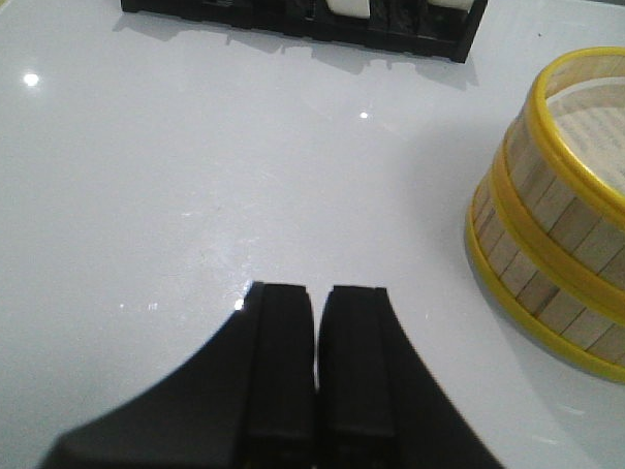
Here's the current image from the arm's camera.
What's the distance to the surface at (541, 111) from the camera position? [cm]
32.1 centimetres
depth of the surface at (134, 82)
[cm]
49.1 centimetres
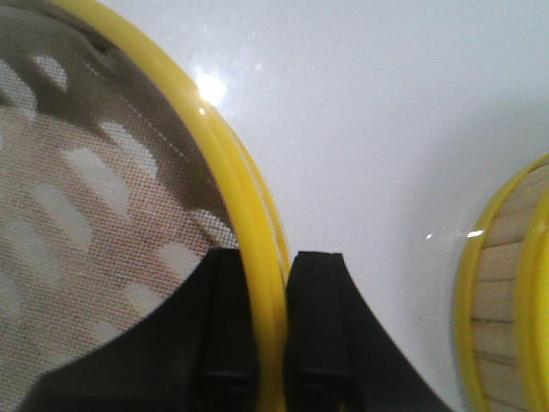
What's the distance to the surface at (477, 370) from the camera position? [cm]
20.5 centimetres
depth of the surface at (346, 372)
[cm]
7.3 centimetres
